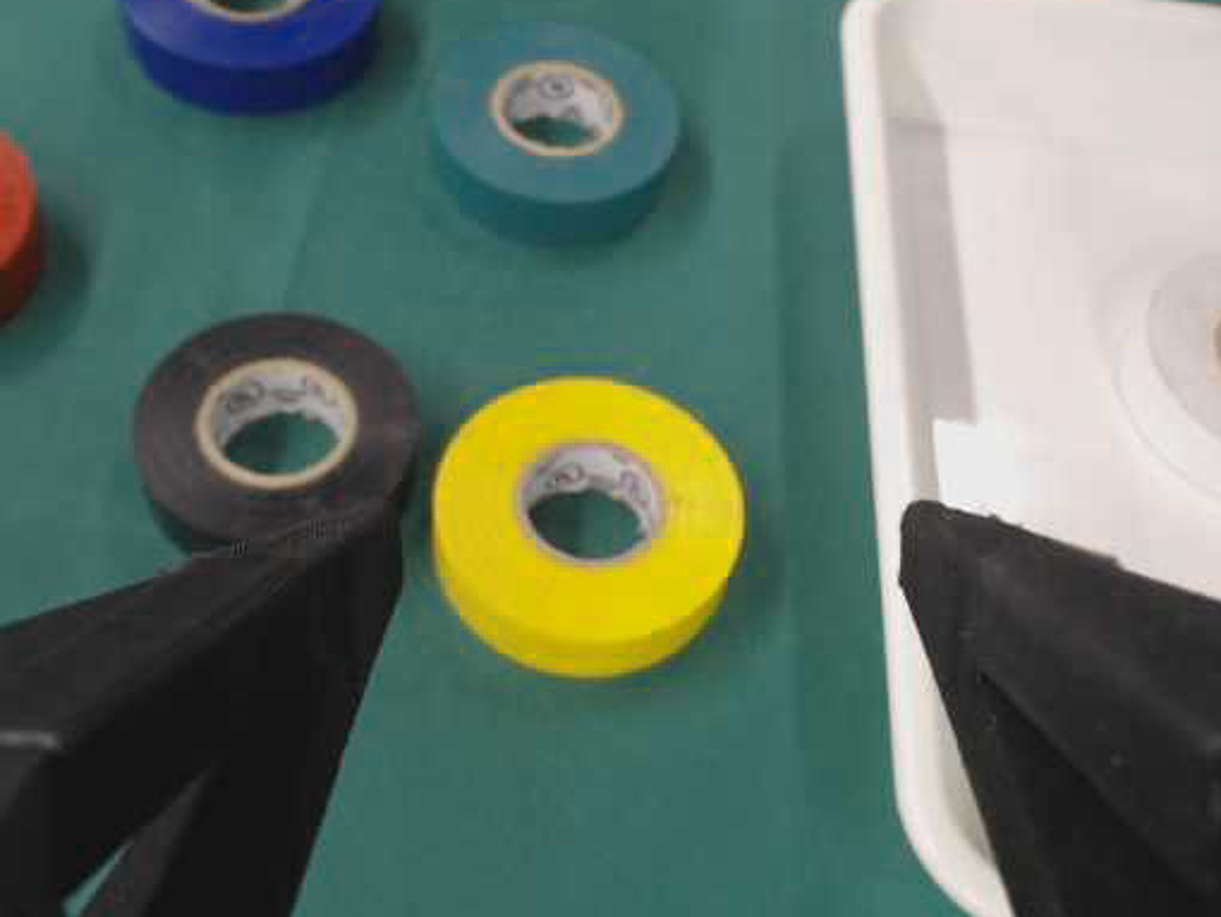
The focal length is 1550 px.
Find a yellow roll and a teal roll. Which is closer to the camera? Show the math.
Yellow roll: pixel (570, 616), depth ≈ 35.2 cm
Teal roll: pixel (554, 120), depth ≈ 46.1 cm
Depths: 35.2 < 46.1
Answer: yellow roll
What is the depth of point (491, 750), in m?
0.349
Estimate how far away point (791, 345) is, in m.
0.429
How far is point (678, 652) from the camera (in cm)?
37.1
